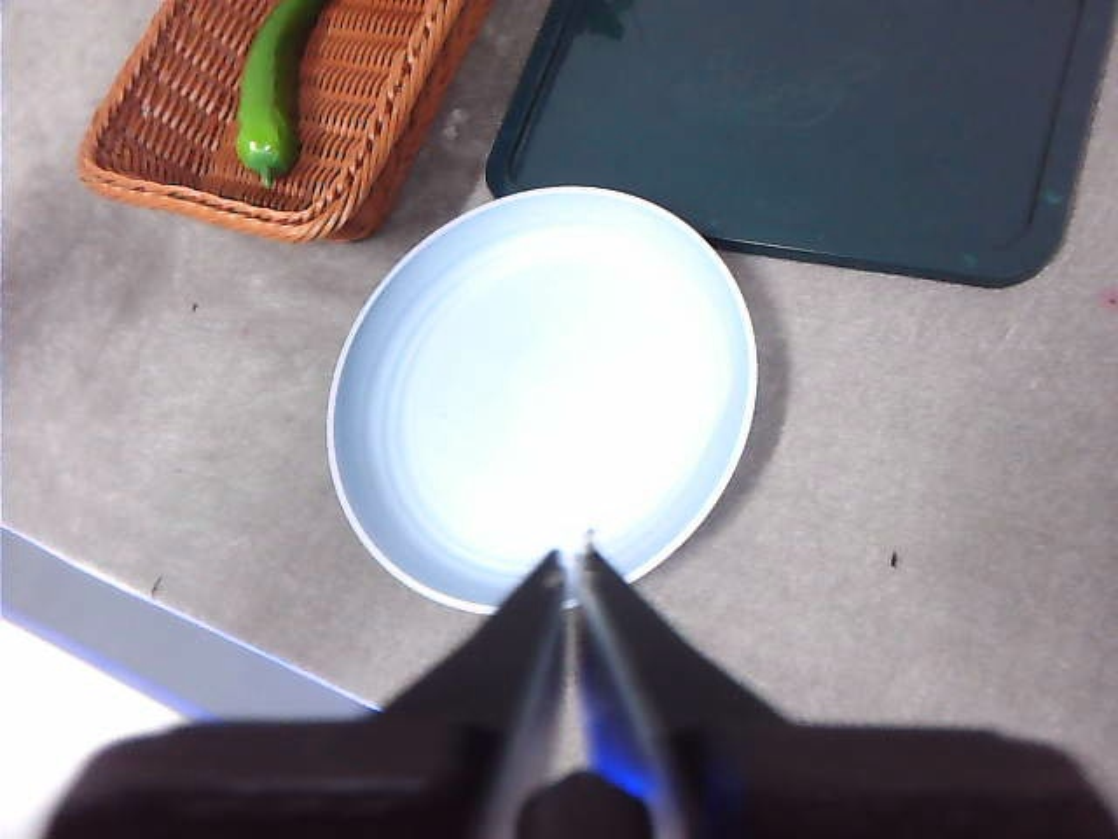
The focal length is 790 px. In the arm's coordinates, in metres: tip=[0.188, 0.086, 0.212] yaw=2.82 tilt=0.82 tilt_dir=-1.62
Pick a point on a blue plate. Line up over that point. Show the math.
Blue plate: at (435, 369)
Where the gripper would land: (716, 700)
Offset right in the picture ≈ -0.126 m
Offset up in the picture ≈ 0.155 m
Picture right, in the arm's axes = (cos(yaw), sin(yaw)) = (cos(2.82), sin(2.82)) = (-0.949, 0.316)
Picture up, in the arm's axes = (-sin(yaw), cos(yaw)) = (-0.316, -0.949)
Move = offset right × picture right + offset up × picture up = -0.126 × (-0.949, 0.316) + 0.155 × (-0.316, -0.949) = (0.071, -0.187) m
New position = tip + move = (0.188, 0.086) + (0.071, -0.187) = (0.259, -0.101) m
Distance to move = √(0.071² + (-0.187)²) = 0.200 m
Lined up before moving (within 0.02 m)? 0.200 ≥ 0.02, so no
